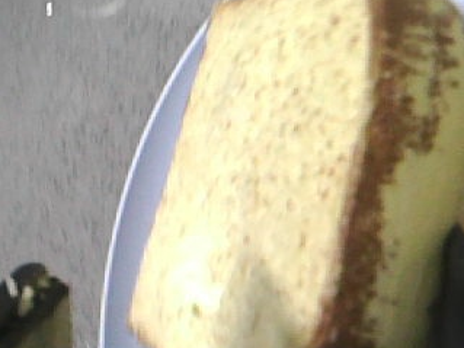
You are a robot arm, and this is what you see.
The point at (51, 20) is 0.000 metres above the countertop.
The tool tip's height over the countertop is 0.095 metres.
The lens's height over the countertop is 0.173 metres.
